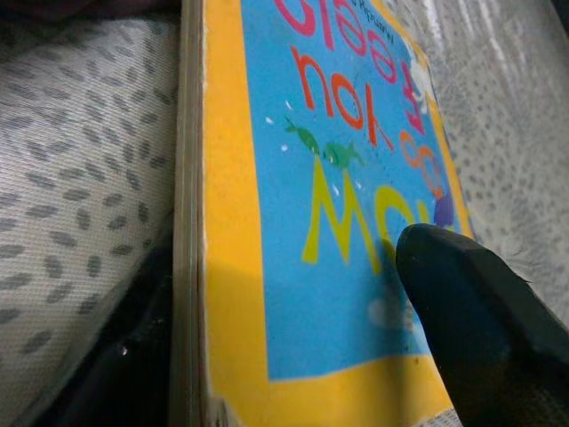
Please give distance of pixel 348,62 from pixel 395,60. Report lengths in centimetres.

5 cm

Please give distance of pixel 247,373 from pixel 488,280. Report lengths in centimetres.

5 cm

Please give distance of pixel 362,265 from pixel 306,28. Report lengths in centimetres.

8 cm

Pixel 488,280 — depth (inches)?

3 in

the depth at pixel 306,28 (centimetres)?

12 cm

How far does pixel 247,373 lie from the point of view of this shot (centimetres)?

7 cm

